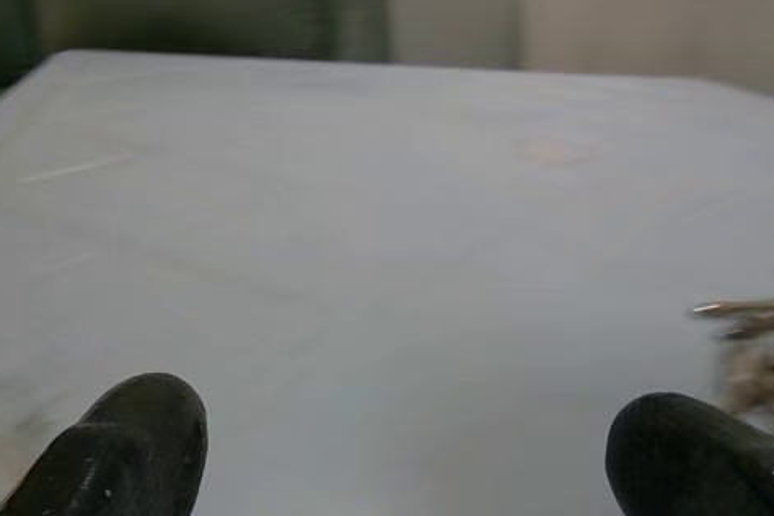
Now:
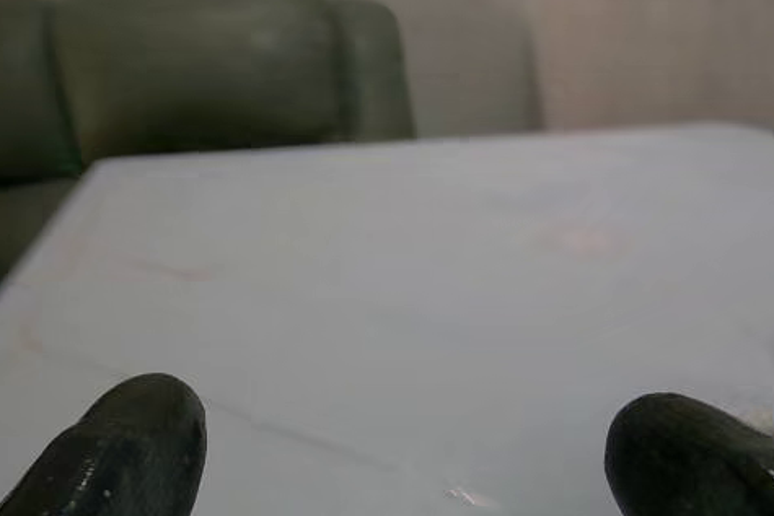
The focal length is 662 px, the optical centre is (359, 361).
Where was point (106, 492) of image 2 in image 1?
on the gripper
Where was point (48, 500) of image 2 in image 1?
on the gripper
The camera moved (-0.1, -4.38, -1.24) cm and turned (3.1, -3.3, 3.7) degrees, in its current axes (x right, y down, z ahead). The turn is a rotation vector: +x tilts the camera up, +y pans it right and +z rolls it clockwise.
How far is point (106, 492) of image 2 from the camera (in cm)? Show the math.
In image 1: it moves with the camera, so can't triangulate
Estimated depth ≈ 6.8 cm
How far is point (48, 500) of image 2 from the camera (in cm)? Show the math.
In image 1: it moves with the camera, so can't triangulate
Estimated depth ≈ 6.5 cm
